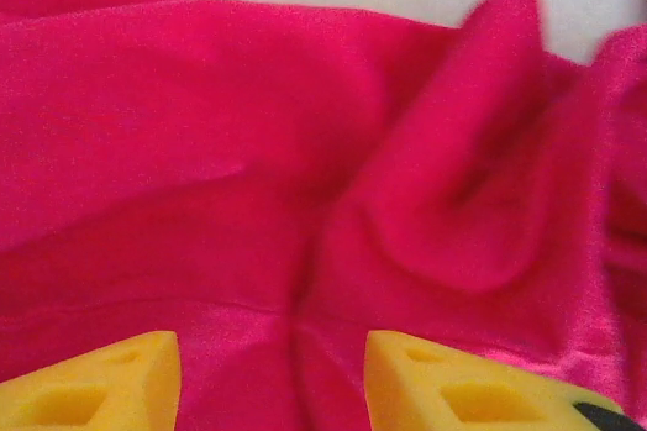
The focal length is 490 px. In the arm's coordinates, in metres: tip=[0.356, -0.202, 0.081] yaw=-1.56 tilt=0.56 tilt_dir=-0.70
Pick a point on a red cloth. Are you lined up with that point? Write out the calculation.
Red cloth: pixel (268, 183)
Where the gripper would land: (210, 296)
Error right in the picture ≈ 0.018 m
Error up in the picture ≈ 0.031 m
Picture right, in the arm's axes = (cos(yaw), sin(yaw)) = (cos(-1.56), sin(-1.56)) = (0.011, -1.000)
Picture up, in the arm's axes = (-sin(yaw), cos(yaw)) = (1.000, 0.011)
Move = error right × picture right + error up × picture up = 0.018 × (0.011, -1.000) + 0.031 × (1.000, 0.011) = (0.031, -0.018) m
Target = tip + move = (0.356, -0.202) + (0.031, -0.018) = (0.387, -0.220) m
Distance to move = √(0.031² + (-0.018)²) = 0.036 m
Lined up (within 0.02 m)? 0.036 ≥ 0.02, so no
